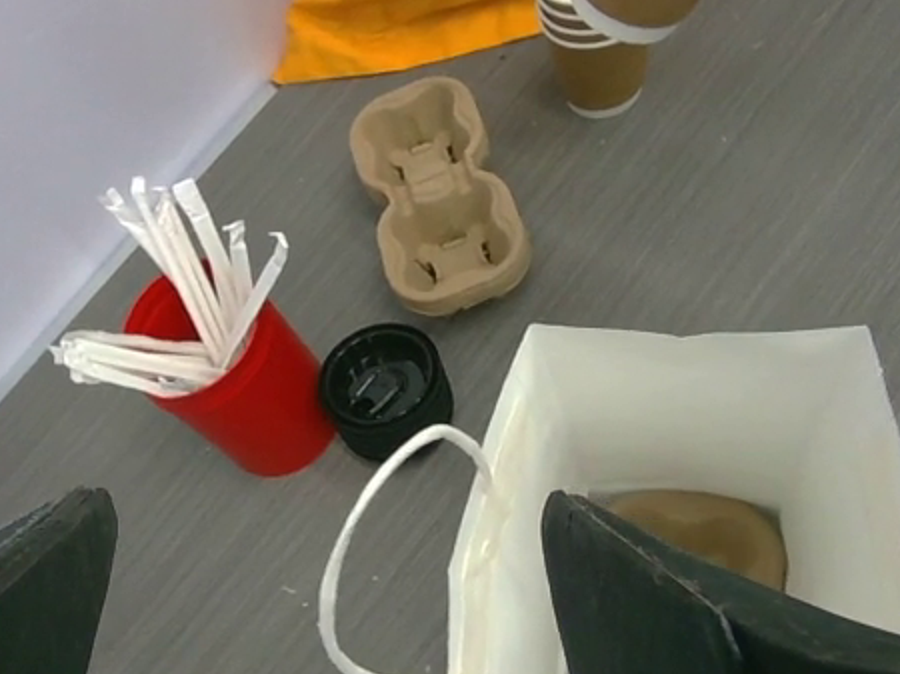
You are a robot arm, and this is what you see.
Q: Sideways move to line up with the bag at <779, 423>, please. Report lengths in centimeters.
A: Right: 19 cm.
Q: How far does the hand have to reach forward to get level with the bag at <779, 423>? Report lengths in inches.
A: Approximately 5 in.
